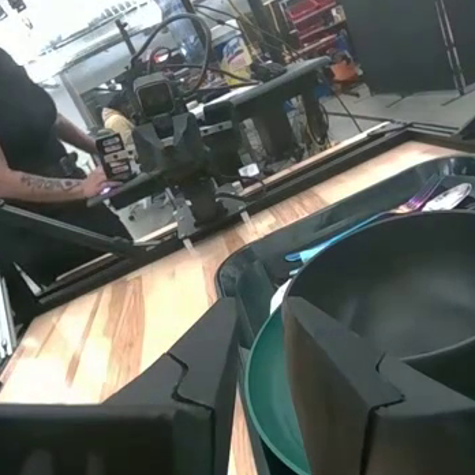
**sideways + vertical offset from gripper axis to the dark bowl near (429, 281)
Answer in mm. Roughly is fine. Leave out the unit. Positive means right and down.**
[144, 89]

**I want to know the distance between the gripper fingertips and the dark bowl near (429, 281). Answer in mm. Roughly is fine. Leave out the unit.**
259

